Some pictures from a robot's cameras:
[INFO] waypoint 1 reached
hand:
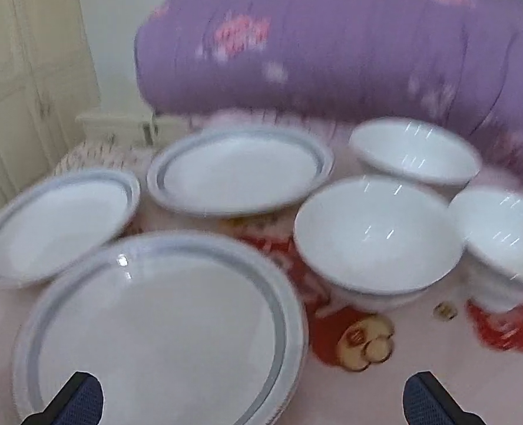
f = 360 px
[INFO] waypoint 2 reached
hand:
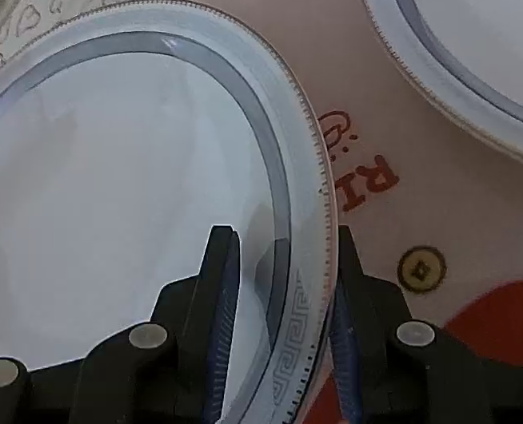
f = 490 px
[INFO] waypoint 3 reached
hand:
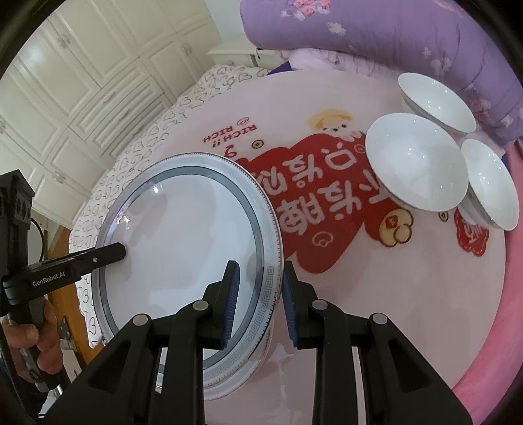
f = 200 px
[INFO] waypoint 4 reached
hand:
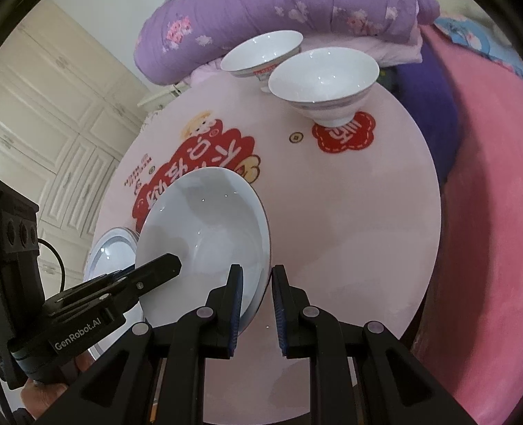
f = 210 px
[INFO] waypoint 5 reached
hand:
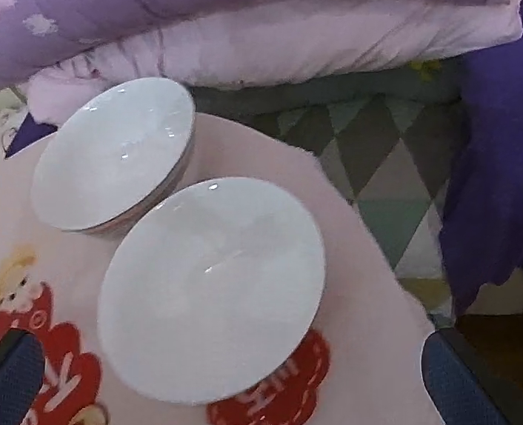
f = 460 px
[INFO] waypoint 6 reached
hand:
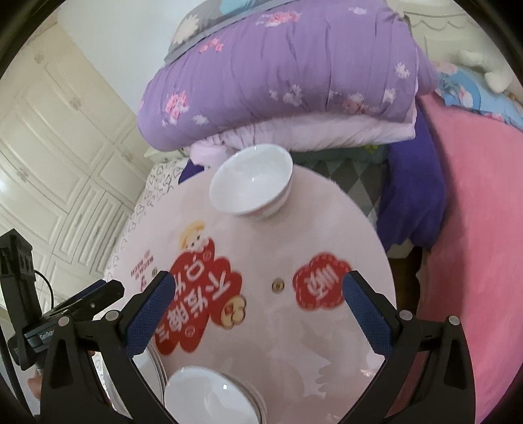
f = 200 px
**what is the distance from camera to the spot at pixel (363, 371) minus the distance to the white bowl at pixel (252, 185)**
-17.1 cm

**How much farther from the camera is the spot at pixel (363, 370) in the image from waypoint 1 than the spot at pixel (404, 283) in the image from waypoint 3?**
6.4 cm

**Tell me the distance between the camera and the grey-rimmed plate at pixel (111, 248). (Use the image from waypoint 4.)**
25.3 cm

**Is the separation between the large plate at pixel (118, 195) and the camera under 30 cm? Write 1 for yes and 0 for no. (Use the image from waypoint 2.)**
1

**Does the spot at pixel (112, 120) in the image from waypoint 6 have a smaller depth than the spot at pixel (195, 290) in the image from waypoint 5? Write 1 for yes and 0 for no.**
0

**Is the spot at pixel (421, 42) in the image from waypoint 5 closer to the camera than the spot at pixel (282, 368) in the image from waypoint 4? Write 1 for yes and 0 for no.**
0

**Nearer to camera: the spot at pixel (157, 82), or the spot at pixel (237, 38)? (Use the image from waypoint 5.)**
the spot at pixel (157, 82)

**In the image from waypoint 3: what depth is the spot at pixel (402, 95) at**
17.1 cm

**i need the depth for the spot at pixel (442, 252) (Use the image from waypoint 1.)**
22.6 cm

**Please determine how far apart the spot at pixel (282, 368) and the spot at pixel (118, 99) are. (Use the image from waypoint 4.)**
218.7 cm

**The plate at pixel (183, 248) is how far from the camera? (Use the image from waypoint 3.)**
16.8 cm

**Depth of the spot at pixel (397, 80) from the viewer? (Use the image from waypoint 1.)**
53.0 cm

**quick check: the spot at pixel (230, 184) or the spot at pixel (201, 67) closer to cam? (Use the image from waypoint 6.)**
the spot at pixel (230, 184)

